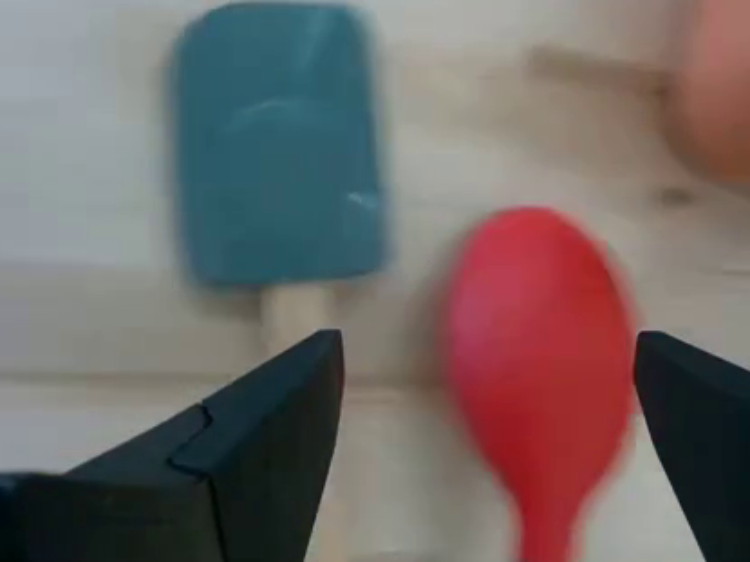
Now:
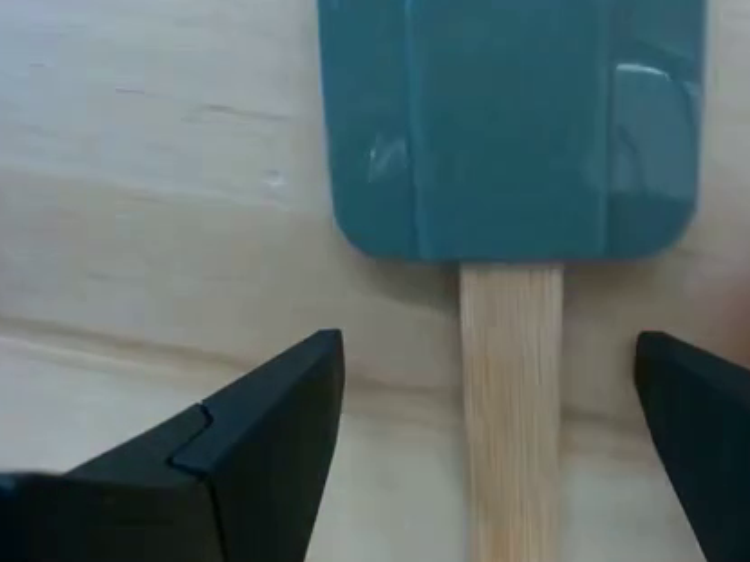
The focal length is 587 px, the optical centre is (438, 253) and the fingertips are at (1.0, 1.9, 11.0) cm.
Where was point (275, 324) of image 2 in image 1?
[135, 346]
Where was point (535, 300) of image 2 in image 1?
[313, 307]
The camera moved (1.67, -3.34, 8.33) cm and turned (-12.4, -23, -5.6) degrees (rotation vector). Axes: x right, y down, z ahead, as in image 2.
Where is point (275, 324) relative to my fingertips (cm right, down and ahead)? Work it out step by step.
In image 1: (135, 346)
Lens distortion: small
Corrected for the turn = (135, 346) rotated by (12.4, 23, 5.6) degrees = (394, 198)
Parallax in y = 198 - 324 = -126 px
Pixels from centre = 198 - 253 = -55 px
Depth = (focal length * move down - pixels from centre * move ahead) / parallax = (587 * (-3.34) - (-55) * 8.33) / (-126) = (-1960.58 - (-458.15)) / (-126) = -1502.43 / (-126) = 11.9 cm
Right of the camera = (x - centre x) * depth / focal length = (275 - 438) * 11.9 / 587 = -3.3 cm
Down from the camera = (y - centre y) * depth / focal length = (324 - 253) * 11.9 / 587 = 1.4 cm
From the fingertips = (right, down, depth) - fingertips = (-3.3, 1.4, 11.9) - (1.0, 1.9, 11.0) = (-4.3, -0.5, 0.9) cm
Is that point where the fingertips would close? maybe
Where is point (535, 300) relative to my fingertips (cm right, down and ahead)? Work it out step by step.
In image 1: (313, 307)
Lens distortion: small
Corrected for the turn = (313, 307) rotated by (12.4, 23, 5.6) degrees = (554, 177)
Parallax in y = 177 - 300 = -123 px
Pixels from centre = 177 - 253 = -76 px
Depth = (focal length * move down - pixels from centre * move ahead) / parallax = (587 * (-3.34) - (-76) * 8.33) / (-123) = (-1960.58 - (-633.08)) / (-123) = -1327.5 / (-123) = 10.8 cm
Right of the camera = (x - centre x) * depth / focal length = (535 - 438) * 10.8 / 587 = 1.8 cm
Down from the camera = (y - centre y) * depth / focal length = (300 - 253) * 10.8 / 587 = 0.9 cm
From the fingertips = (right, down, depth) - fingertips = (1.8, 0.9, 10.8) - (1.0, 1.9, 11.0) = (0.8, -1.0, -0.2) cm
Is that point where the fingertips would close? maybe
